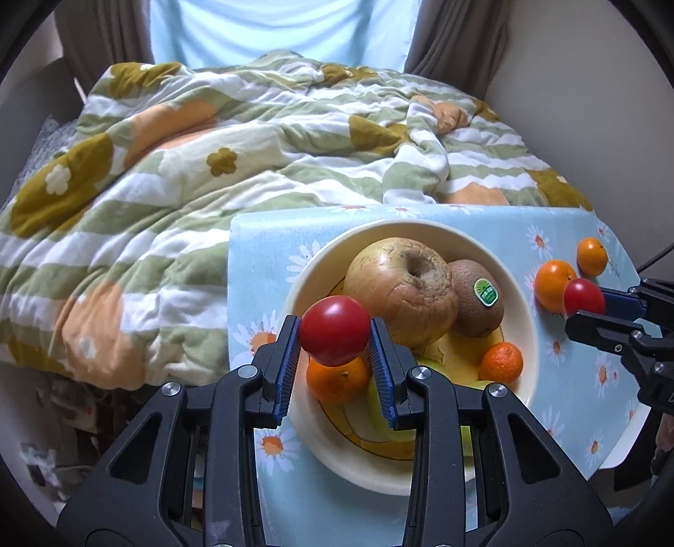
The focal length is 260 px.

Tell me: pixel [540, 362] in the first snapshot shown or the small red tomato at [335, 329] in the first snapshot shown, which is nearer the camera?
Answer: small red tomato at [335, 329] in the first snapshot shown
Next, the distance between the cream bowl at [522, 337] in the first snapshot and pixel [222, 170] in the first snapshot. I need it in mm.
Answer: 552
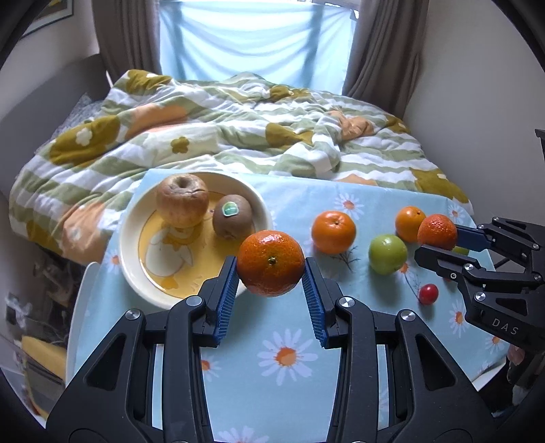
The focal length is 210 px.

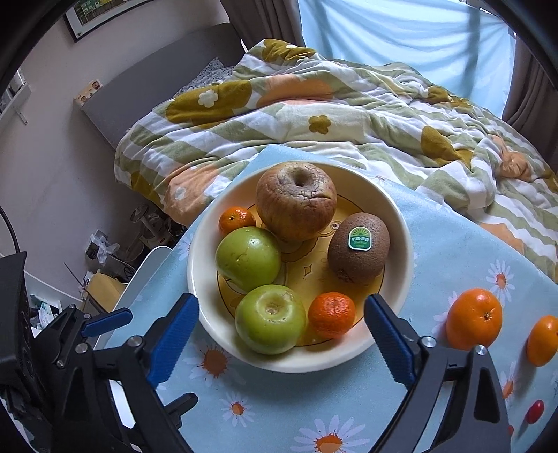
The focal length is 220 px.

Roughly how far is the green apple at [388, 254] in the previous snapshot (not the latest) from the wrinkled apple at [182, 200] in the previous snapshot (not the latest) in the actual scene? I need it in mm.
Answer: 251
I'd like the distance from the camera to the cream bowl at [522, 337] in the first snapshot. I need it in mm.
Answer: 165
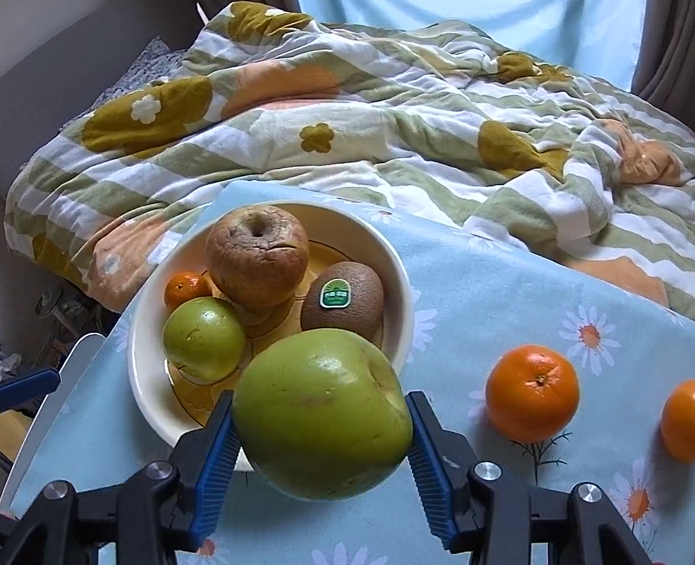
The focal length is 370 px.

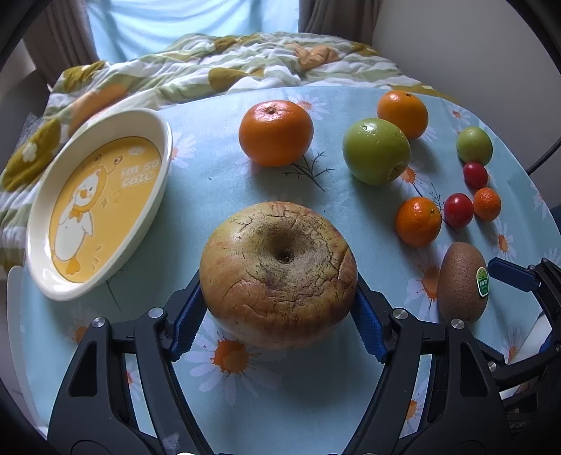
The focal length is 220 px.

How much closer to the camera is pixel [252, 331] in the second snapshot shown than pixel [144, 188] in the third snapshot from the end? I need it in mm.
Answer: 524
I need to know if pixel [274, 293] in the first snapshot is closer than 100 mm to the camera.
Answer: No.
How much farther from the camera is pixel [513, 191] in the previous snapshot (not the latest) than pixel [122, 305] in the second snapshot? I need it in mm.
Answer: 264
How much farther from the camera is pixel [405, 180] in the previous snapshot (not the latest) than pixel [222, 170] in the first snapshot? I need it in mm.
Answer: 95
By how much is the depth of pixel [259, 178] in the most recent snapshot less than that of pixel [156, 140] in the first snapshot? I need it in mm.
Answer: 292
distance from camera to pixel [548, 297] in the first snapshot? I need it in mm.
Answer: 192
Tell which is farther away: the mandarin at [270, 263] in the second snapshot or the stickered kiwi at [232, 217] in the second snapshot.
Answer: stickered kiwi
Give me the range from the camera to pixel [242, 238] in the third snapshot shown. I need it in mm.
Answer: 163
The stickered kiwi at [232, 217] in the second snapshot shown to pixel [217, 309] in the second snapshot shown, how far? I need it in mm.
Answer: 170
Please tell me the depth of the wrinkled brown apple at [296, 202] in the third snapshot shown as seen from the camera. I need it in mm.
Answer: 156
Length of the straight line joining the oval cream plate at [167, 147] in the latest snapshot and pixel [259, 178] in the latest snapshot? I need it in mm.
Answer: 76
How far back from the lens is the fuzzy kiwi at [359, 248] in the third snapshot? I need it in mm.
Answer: 151
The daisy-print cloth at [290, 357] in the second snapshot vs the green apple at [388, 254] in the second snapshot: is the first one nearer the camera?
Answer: Yes.
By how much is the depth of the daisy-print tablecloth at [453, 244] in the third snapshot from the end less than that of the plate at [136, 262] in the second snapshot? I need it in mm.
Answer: 46
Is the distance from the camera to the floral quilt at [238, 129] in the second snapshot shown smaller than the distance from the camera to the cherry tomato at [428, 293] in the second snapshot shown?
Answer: No.
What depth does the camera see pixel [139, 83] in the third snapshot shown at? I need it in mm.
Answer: 687
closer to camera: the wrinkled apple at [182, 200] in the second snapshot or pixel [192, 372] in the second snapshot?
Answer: pixel [192, 372] in the second snapshot
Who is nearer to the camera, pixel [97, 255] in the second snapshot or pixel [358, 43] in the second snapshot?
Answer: pixel [97, 255] in the second snapshot
